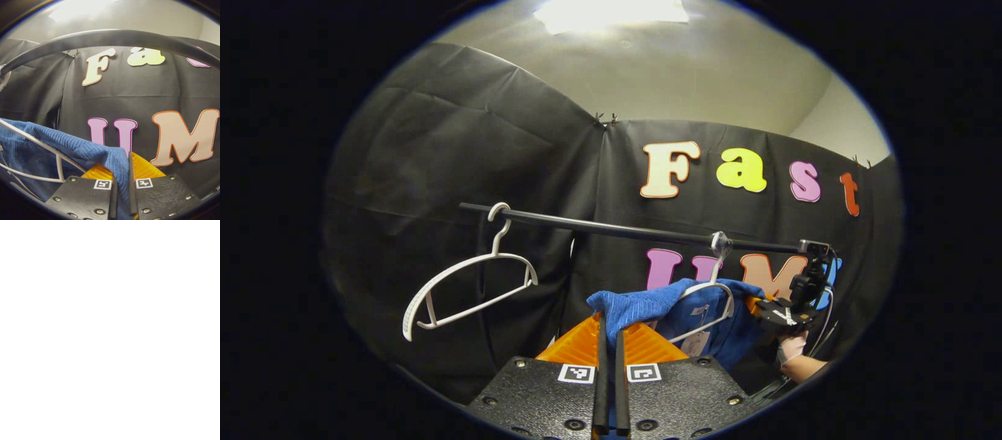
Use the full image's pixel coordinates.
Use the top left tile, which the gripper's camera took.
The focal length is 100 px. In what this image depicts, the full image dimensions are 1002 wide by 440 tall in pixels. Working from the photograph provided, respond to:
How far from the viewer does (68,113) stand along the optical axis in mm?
689

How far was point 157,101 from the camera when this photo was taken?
0.41m

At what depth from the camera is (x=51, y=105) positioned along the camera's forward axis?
0.68m

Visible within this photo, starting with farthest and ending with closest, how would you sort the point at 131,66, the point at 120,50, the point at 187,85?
1. the point at 120,50
2. the point at 131,66
3. the point at 187,85

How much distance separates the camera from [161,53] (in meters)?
0.45

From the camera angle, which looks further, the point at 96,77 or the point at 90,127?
the point at 96,77

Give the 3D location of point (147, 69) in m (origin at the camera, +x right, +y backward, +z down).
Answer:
(0.201, -0.473, -0.261)

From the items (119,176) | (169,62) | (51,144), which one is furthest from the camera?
(169,62)

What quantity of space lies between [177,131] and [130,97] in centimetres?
29.6

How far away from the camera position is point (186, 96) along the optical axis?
34.9cm

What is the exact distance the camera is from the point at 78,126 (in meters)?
0.62

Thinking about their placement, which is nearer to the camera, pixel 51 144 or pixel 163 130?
pixel 51 144

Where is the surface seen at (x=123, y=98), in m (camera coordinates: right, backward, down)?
(0.072, -0.499, -0.068)

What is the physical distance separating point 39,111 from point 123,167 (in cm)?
74.4

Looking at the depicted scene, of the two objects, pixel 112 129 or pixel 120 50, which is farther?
pixel 120 50

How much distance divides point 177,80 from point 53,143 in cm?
54.6

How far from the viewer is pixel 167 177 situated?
0.05 metres

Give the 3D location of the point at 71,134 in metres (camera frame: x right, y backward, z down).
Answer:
(-0.272, -0.628, 0.192)

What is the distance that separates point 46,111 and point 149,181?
2.584 feet

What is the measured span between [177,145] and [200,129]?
14.1cm

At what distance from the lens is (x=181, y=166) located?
0.939 feet

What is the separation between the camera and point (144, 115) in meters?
0.43

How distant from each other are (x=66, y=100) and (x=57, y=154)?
0.71 metres
